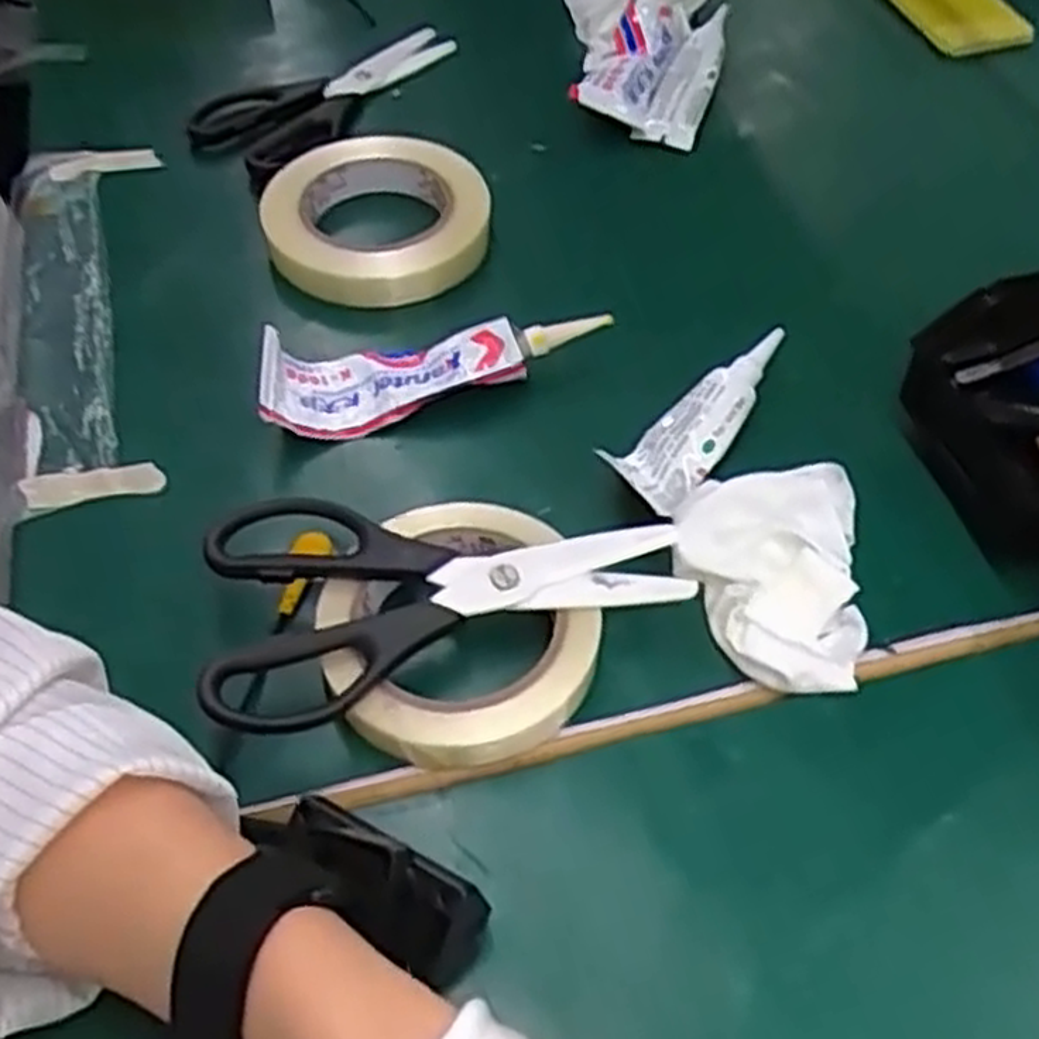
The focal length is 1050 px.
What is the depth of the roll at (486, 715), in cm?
41.1
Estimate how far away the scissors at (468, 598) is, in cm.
40.6
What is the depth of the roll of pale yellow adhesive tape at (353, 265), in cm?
58.0
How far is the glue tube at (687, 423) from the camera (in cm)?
48.8
